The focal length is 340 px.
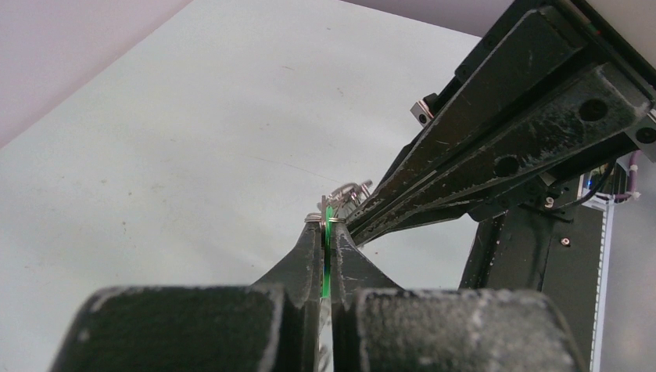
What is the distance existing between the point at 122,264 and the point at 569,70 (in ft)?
1.588

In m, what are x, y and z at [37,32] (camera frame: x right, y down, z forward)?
(-0.454, -0.240, 0.528)

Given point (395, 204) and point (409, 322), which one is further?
point (395, 204)

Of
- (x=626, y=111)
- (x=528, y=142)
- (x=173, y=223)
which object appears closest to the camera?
(x=626, y=111)

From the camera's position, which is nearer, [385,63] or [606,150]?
[606,150]

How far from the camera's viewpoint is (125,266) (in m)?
0.424

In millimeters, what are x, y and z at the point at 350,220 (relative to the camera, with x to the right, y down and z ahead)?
(11, 16, 156)

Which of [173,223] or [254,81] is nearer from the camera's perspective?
[173,223]

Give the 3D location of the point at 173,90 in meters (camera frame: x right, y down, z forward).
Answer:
(-0.272, -0.169, 0.594)

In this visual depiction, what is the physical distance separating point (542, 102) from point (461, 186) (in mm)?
42

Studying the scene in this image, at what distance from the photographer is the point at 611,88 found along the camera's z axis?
0.337 feet

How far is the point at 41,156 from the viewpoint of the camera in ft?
1.715

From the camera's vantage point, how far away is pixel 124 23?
640 millimetres

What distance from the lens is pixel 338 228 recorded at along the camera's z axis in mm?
130

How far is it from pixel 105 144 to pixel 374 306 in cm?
61.8

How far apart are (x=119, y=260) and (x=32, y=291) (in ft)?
0.332

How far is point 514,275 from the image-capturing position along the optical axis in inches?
15.79

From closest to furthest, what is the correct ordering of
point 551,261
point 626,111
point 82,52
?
point 626,111, point 551,261, point 82,52

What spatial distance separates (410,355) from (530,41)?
122 millimetres

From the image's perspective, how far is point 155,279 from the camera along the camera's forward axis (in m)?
0.414

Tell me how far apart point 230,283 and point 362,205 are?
0.309 metres

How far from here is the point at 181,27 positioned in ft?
2.288

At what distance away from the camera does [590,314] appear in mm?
374
